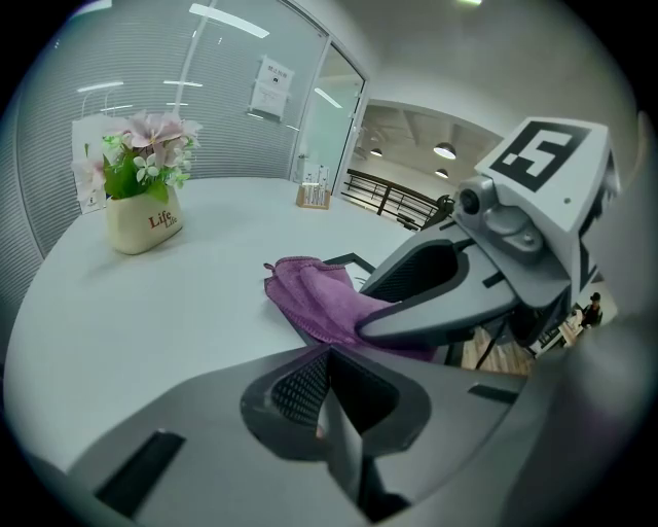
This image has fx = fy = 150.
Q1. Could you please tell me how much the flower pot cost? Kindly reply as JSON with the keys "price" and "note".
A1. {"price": null, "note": "The price of the flower pot can't be told from the photo."}

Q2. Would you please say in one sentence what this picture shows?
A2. The picture shows grey grippers at a white table, with a purple cloth by the jaws of one and a pot of flowers further back.

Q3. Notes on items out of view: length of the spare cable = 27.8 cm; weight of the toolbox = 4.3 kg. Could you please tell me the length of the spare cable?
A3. 27.8 cm

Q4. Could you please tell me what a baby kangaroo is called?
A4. A baby kangaroo is called a joey.

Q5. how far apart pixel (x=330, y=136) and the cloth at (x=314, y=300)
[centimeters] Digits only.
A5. 239.3

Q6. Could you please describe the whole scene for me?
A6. A white table stands beside a frosted or striped glass partition, with a potted arrangement of pink and white flowers and a small holder on it. In front, two grey gripper devices are visible, one of them bearing a black-and-white marker, with a purple cloth by its jaws. A railing, hanging lamps and a person can be seen in the background.

